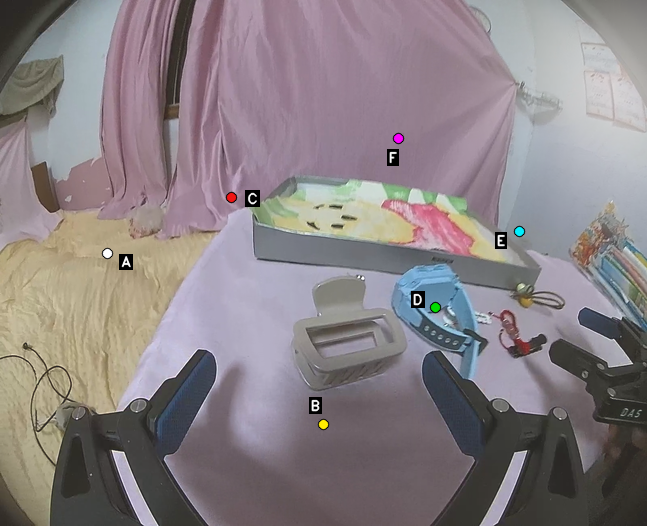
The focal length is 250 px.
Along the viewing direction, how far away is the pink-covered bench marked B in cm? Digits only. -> 11.5
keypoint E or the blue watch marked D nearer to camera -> blue watch marked D
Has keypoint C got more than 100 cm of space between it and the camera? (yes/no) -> no
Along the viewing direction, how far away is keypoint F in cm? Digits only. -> 89.6
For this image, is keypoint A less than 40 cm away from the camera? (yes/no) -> no
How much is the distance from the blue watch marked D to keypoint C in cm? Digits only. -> 78.7
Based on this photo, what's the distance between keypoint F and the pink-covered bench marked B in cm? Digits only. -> 109.1
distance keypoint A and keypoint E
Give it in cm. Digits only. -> 212.3
